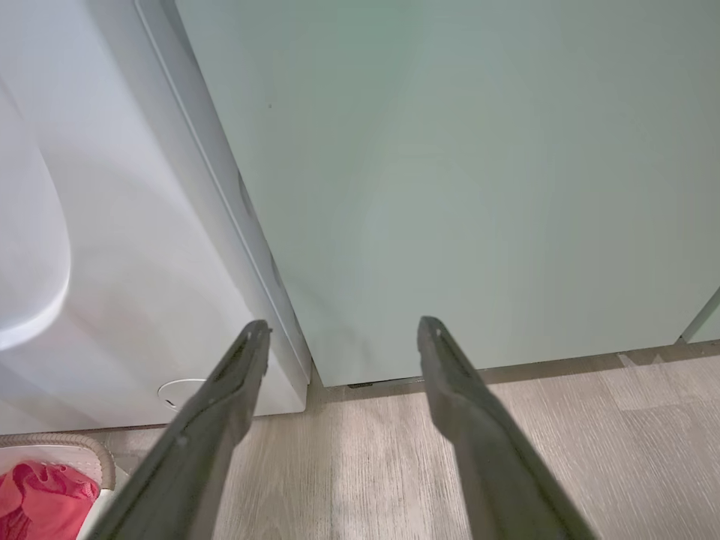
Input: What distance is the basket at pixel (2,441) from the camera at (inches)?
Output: approx. 14.2 inches
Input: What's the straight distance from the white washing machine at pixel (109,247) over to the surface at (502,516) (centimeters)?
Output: approx. 29.0 centimeters
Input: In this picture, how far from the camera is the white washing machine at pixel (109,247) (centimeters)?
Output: approx. 25.5 centimeters
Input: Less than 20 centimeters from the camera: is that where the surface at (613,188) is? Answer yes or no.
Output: no
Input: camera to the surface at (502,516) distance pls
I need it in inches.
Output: approx. 2.4 inches
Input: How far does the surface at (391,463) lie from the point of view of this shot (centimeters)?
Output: approx. 45.0 centimeters
